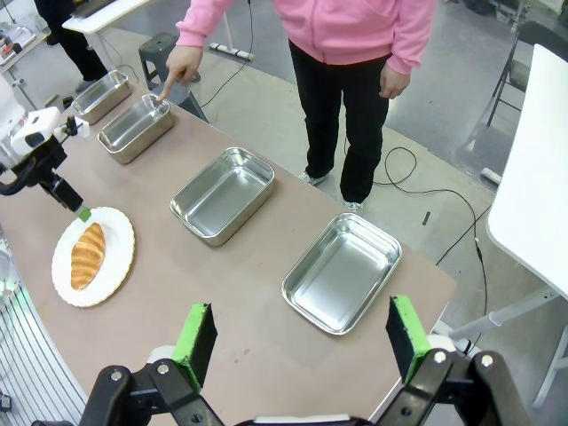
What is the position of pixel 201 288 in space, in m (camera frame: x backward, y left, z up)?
(-0.548, 0.147, -0.123)

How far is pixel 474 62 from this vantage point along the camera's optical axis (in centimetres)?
222.9

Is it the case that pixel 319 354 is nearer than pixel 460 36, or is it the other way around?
pixel 319 354

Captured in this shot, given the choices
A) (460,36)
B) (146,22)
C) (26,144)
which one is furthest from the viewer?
(146,22)

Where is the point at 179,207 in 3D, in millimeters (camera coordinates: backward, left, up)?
(-595, 202, 23)

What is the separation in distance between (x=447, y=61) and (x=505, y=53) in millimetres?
855

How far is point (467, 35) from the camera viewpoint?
2.46m

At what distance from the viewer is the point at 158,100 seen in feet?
2.40

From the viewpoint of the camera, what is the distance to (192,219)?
2.029ft

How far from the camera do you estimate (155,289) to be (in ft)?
1.81

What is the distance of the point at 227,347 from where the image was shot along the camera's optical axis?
0.49m

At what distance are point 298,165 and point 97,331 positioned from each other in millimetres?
1493

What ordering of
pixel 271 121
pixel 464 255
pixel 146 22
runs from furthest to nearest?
pixel 146 22, pixel 271 121, pixel 464 255

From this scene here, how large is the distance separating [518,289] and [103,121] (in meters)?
1.92

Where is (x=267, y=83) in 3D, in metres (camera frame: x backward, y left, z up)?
(-2.252, 0.127, 1.011)

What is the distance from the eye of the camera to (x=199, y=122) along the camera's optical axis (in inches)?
29.68

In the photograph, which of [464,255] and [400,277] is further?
[464,255]

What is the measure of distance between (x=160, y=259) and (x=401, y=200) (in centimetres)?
137.7

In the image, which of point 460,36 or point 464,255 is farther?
point 460,36

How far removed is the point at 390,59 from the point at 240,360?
761mm

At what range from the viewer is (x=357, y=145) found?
3.973 feet

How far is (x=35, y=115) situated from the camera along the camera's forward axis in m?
0.37

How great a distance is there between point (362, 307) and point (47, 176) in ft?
1.84
